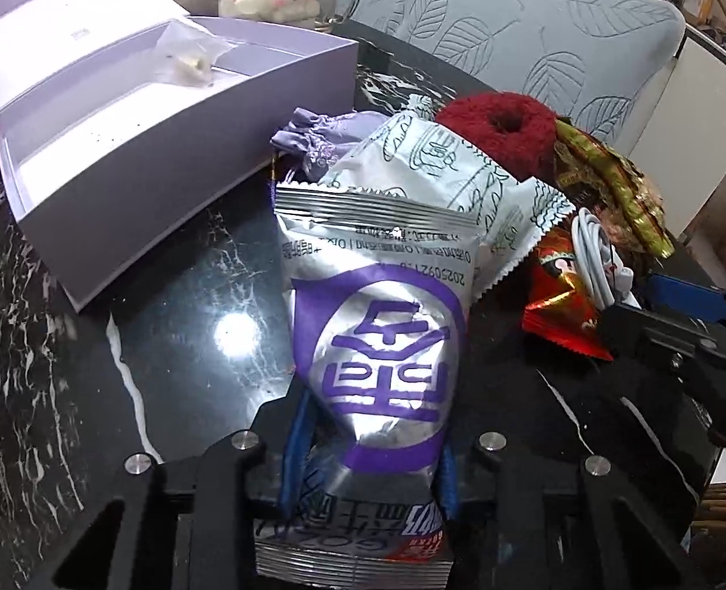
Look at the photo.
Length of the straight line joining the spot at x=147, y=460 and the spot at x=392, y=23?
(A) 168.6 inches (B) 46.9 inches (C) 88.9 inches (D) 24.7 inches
D
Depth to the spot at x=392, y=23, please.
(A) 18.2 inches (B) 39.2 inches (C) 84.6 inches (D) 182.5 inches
A
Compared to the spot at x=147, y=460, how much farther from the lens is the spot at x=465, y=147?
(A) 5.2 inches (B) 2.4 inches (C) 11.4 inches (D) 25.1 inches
B
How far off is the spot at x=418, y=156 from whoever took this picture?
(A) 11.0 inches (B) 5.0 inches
B
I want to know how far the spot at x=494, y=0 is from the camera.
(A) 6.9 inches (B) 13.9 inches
B
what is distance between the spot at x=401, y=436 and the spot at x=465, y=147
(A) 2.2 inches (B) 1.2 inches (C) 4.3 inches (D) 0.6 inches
C
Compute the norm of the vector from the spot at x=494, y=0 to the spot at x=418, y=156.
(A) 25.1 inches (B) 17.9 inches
B
